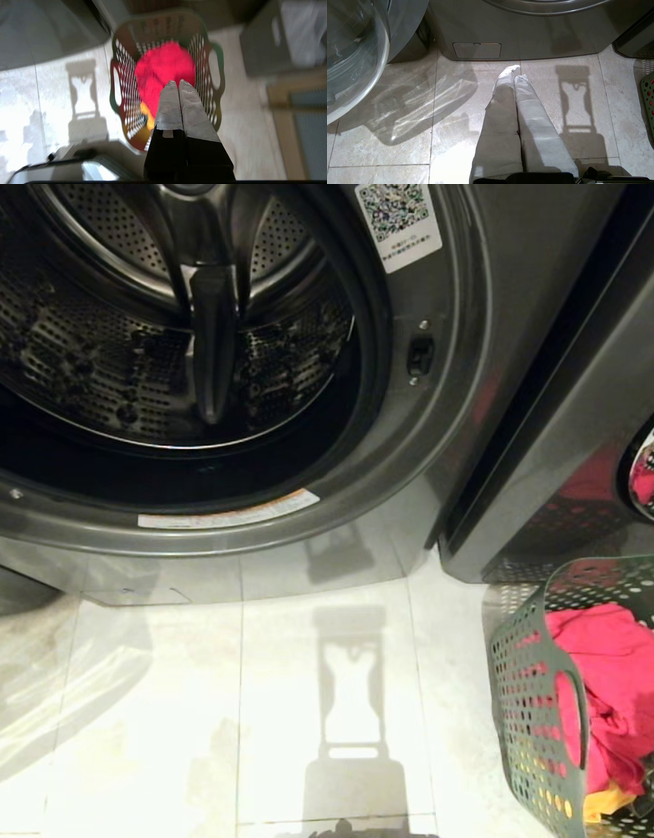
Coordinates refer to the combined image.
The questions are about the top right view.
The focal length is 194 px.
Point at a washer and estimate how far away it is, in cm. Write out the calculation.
Position in the image: (530, 30)
Opposite edges: (427, 20), (637, 20)
Size in the image = 637 - 427 = 210 px
Physical size ~ 62.6 cm
Depth = focal length * physical size / size in the image = 194 * 62.6 / 210 = 57.8 cm
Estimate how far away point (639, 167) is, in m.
0.669
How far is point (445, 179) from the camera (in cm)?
64.0
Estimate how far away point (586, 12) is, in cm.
52.0
